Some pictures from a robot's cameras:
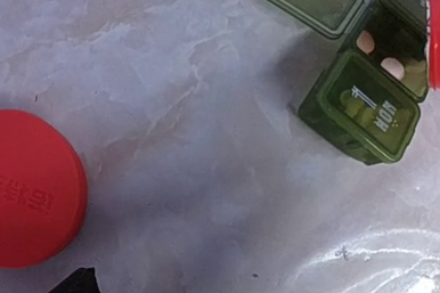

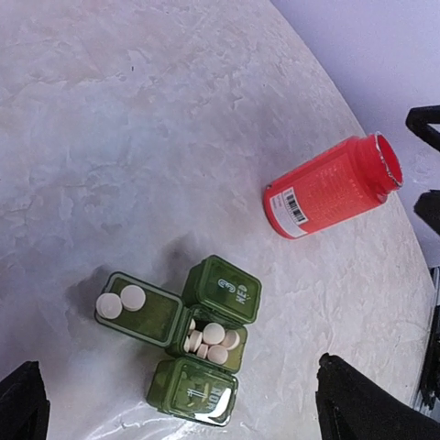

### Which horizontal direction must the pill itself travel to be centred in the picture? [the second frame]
right

